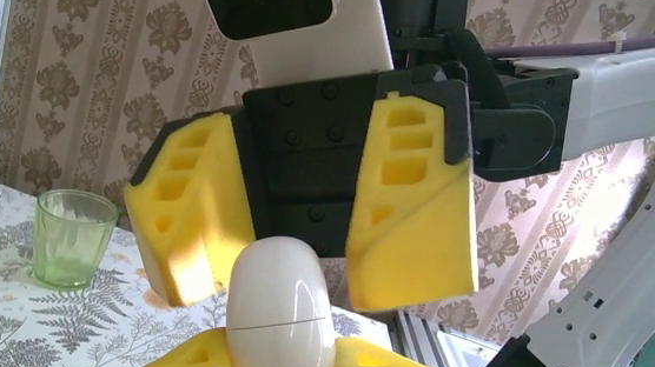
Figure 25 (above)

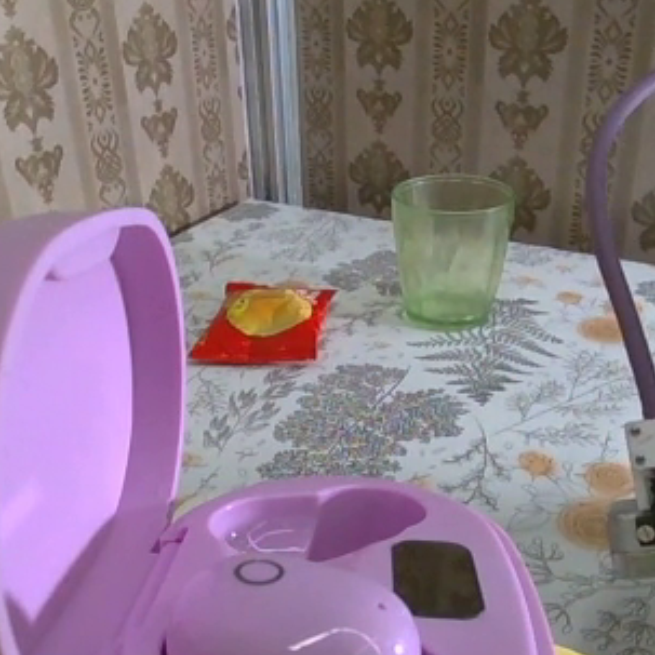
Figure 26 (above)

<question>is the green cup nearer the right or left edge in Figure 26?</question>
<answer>Right</answer>
